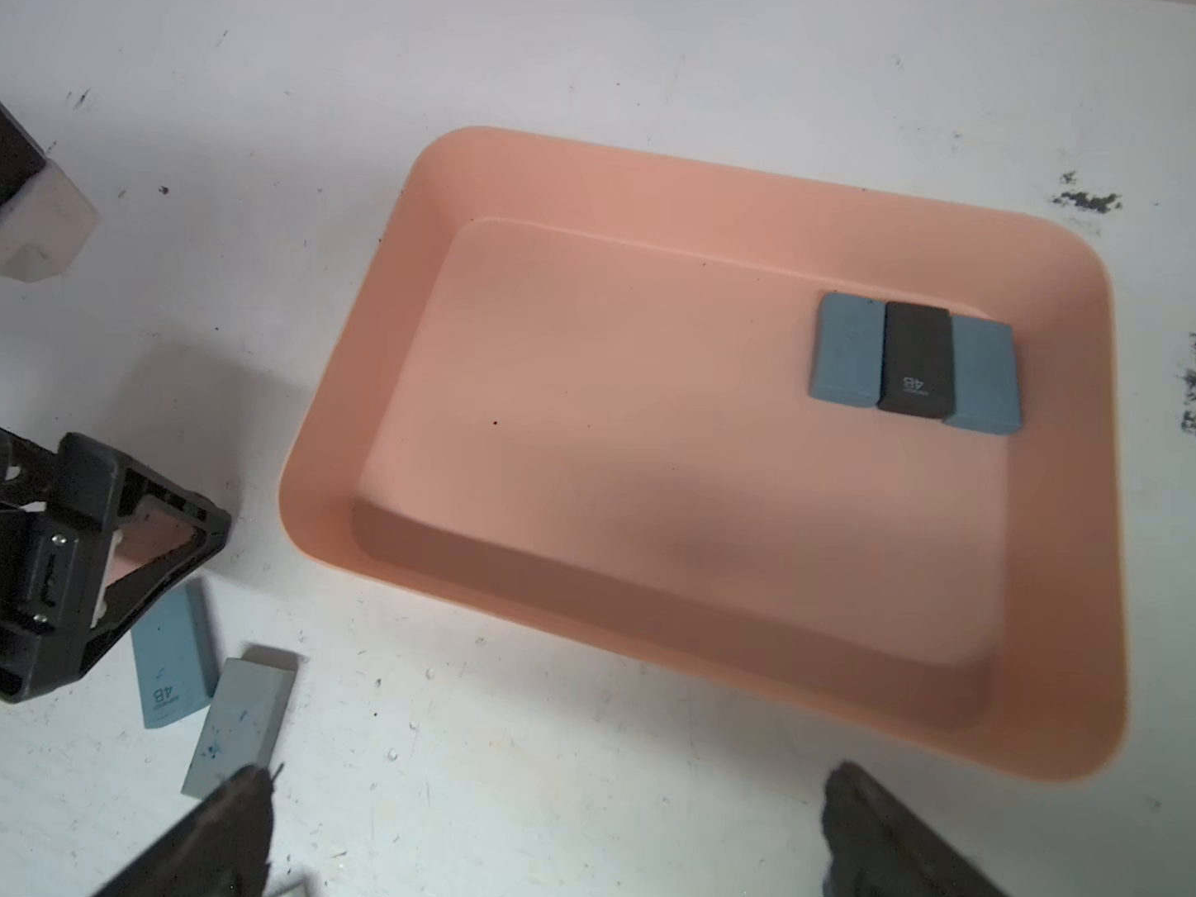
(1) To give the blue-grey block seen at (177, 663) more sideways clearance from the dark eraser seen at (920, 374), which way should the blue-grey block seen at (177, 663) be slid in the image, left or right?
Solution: left
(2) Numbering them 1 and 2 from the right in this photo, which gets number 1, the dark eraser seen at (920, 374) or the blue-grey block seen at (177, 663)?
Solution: the dark eraser
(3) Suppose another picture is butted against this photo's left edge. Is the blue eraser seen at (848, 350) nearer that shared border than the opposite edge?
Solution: no
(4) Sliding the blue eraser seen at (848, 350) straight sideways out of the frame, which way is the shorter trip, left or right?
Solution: right
